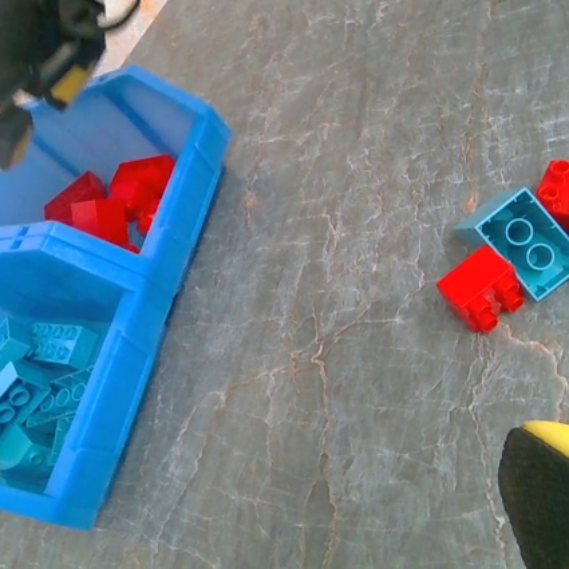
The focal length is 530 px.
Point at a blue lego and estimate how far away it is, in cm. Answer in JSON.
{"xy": [510, 221], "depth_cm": 26.1}
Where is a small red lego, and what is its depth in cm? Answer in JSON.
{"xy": [85, 188], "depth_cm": 52.2}
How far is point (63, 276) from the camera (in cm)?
36.2
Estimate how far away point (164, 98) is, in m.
0.407
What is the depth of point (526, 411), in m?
0.241
